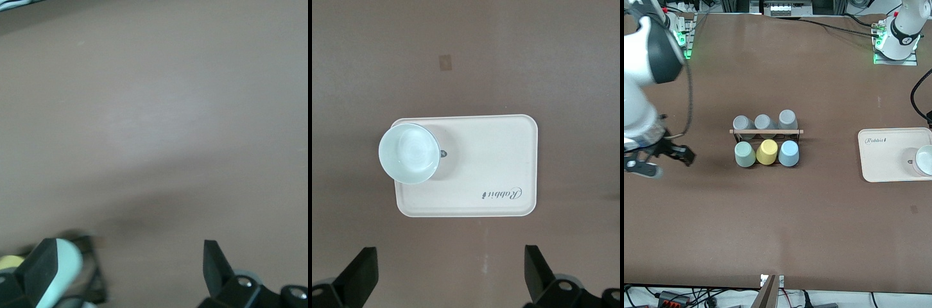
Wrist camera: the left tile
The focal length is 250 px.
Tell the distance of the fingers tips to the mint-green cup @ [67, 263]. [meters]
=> 0.257
